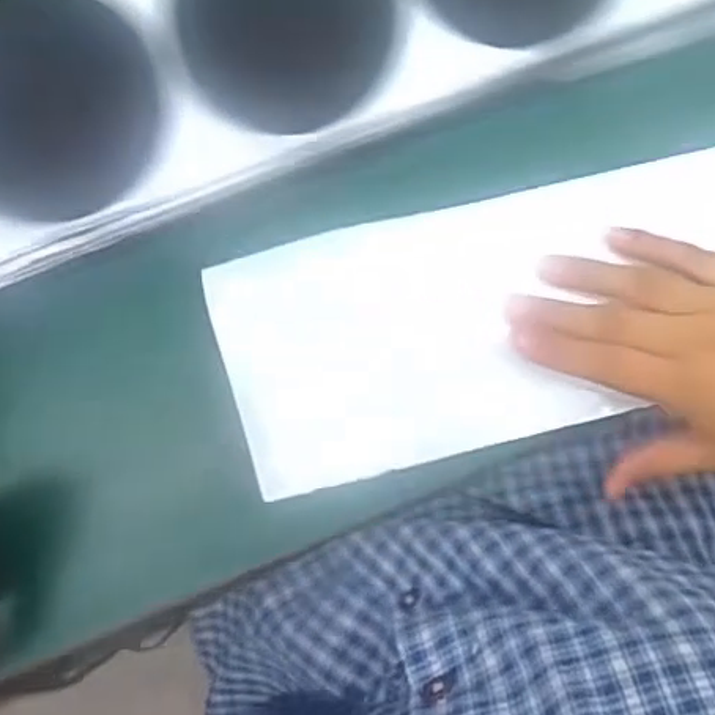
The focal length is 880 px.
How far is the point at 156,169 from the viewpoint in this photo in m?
0.364

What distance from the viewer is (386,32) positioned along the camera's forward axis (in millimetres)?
358

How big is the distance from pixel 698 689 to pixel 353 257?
220mm

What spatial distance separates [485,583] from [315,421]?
10.7cm

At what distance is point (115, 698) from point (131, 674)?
0.030 m

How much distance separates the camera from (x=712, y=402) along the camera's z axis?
0.364m

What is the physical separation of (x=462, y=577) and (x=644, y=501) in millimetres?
112

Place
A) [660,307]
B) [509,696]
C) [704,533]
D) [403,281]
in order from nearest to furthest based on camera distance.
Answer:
[509,696], [660,307], [403,281], [704,533]

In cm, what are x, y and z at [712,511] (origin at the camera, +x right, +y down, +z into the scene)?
(18.4, 8.0, 44.5)

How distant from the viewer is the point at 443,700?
0.319 metres

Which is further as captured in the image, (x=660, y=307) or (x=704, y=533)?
(x=704, y=533)

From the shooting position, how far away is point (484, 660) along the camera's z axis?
0.324 meters

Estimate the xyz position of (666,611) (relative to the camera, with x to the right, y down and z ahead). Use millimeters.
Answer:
(109, 89, 304)

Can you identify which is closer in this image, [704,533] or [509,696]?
[509,696]

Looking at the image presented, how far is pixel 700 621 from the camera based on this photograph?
29.1 centimetres

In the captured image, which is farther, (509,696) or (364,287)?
(364,287)

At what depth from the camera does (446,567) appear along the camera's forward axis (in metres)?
0.426

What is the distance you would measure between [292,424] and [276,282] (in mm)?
62

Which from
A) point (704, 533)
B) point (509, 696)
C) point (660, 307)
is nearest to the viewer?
point (509, 696)

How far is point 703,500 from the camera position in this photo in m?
0.450

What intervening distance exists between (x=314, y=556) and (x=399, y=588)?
9.4 centimetres

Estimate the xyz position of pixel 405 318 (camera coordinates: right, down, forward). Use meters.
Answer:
(0.022, -0.018, 0.397)

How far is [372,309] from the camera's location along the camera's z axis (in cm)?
39.4
